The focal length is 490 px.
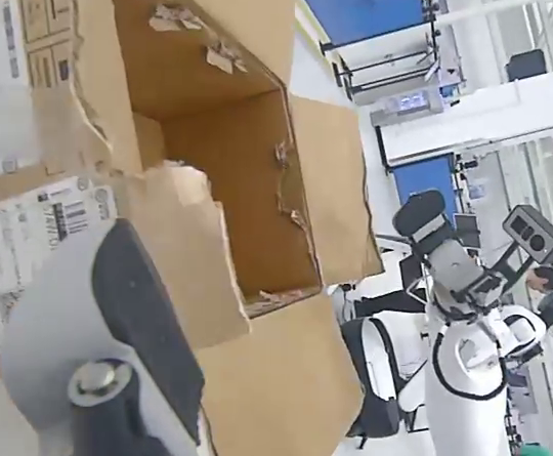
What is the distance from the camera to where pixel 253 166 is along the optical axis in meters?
0.562

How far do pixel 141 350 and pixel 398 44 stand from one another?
579.8 centimetres

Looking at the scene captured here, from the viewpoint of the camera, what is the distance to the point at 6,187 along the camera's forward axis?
11.85 inches

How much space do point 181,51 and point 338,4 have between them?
13.577 ft

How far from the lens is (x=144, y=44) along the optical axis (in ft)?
1.388

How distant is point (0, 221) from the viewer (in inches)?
11.89

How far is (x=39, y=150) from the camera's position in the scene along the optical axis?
294 mm

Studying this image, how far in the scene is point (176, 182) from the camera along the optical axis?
18.4 cm

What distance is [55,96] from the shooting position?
0.958 ft

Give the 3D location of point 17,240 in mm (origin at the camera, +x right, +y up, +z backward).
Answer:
(-140, -7, -298)

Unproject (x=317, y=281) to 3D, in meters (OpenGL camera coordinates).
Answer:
(0.047, -0.059, -0.545)

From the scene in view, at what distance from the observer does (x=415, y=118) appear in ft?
20.330

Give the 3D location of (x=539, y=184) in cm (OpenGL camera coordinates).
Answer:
(403.7, 68.2, -698.4)

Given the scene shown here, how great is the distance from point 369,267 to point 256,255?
17.8 cm

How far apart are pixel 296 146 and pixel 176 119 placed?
0.143 meters

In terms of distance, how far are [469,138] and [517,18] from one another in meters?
1.741

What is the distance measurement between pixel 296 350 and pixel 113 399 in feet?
1.083

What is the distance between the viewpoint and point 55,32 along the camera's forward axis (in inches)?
11.55
